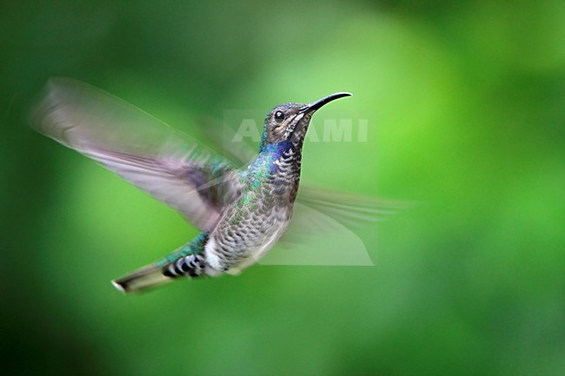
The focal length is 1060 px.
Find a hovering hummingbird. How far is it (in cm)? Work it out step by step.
Pixel: (187, 176)
Opposite edges: (33, 111), (289, 220)
Span in the image = √((289 − 33)² + (220 − 111)²) = 278 px
Actual span ≈ 9.5 cm
Distance from the camera = focal length × actual span ÷ span in the image = 1060 × 9.5 ÷ 278 = 36.2 cm
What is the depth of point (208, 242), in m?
0.385
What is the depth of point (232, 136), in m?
0.398
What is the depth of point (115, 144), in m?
0.344
